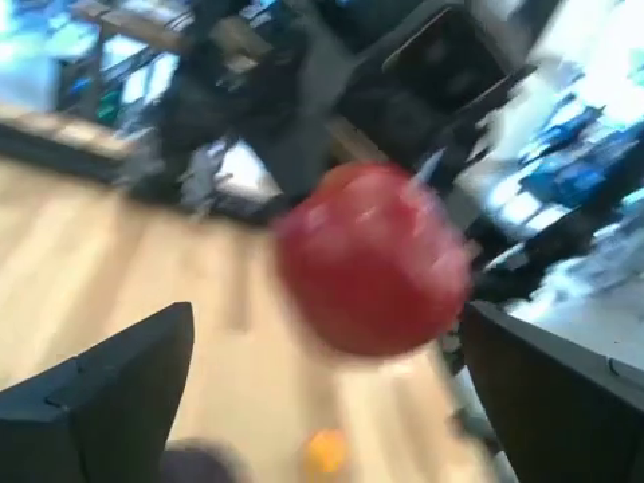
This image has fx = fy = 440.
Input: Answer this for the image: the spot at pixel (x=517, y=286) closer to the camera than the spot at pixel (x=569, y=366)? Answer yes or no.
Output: No
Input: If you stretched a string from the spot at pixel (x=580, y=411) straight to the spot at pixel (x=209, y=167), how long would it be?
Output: Around 579 millimeters, point to point.
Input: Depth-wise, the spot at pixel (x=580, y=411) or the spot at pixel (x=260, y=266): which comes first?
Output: The spot at pixel (x=580, y=411), it seems.
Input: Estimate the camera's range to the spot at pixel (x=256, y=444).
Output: Roughly 341 millimeters.
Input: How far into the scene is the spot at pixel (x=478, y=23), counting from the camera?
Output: I'd estimate 194 millimeters.
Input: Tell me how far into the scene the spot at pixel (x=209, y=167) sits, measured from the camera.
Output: Looks like 600 millimeters.
